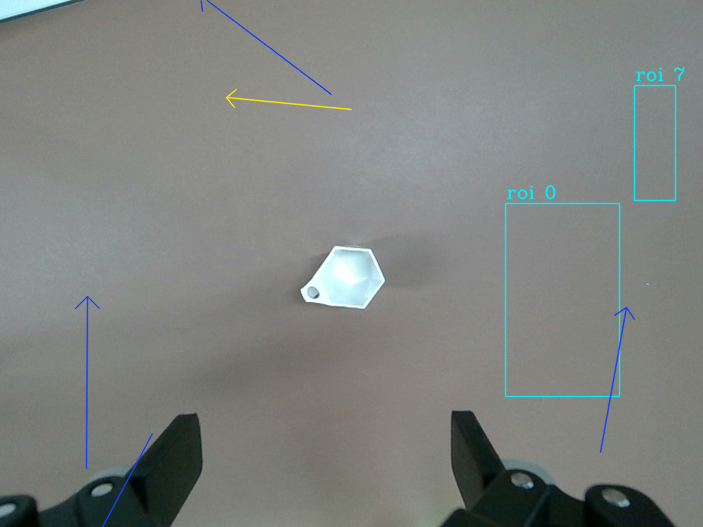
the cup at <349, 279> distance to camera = 61.0 cm
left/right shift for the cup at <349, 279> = Right by 0.9 cm
